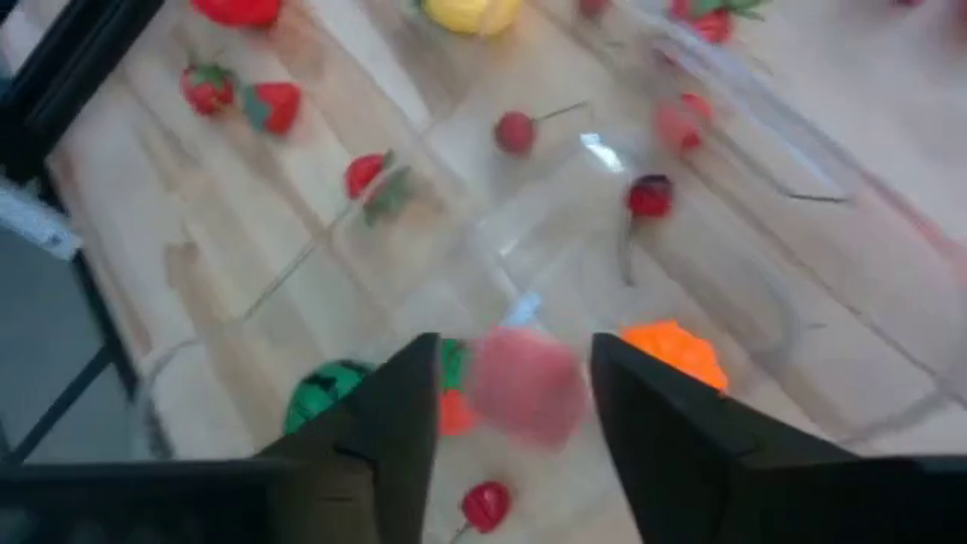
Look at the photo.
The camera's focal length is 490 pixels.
Point the gripper at the strawberry at (274, 98): going by the camera picture, up or down?
up
how far left-right is the strawberry at (274, 98) relative to the hand
[m]
0.147 to the left
Along the tool's pointing axis, how far past the tip is the strawberry at (274, 98)? [m] Leave out the unit.
0.244
